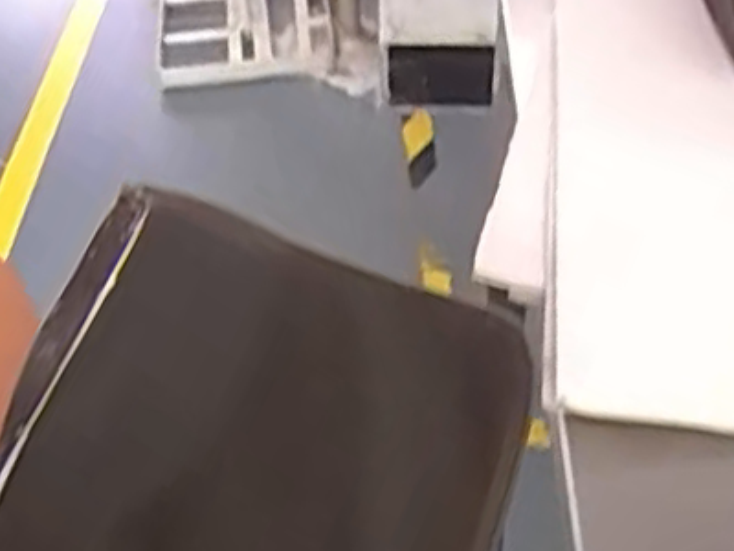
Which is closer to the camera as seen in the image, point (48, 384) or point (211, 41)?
point (48, 384)

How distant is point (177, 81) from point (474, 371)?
1571 millimetres

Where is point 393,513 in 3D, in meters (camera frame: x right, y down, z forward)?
(0.007, 0.067, 0.316)

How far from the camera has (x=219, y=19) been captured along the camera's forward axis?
1871mm

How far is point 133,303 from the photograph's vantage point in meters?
0.357

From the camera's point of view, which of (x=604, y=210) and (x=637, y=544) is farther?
(x=604, y=210)

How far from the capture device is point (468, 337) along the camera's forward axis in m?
0.320

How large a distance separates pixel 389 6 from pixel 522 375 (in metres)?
1.417

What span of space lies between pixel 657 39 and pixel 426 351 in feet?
1.008

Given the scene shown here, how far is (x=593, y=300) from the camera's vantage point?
1.974 feet

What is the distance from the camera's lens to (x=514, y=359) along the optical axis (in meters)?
0.311

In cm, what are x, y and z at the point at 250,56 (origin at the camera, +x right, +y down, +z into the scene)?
(-18.9, -35.6, 181.9)

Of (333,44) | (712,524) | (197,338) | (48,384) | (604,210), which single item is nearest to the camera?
(48,384)

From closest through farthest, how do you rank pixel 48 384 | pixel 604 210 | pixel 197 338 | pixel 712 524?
pixel 48 384, pixel 197 338, pixel 712 524, pixel 604 210

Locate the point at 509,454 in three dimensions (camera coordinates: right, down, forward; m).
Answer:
(0.039, 0.049, 0.308)

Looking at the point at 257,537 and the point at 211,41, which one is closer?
the point at 257,537

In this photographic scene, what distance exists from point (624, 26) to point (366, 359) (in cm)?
30.9

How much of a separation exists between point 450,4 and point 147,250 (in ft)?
4.405

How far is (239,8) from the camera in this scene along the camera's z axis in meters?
1.828

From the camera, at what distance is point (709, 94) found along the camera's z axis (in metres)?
0.536

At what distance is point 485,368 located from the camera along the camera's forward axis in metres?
0.315

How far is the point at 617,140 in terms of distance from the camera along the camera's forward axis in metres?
0.565

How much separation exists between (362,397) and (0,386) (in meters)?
0.140
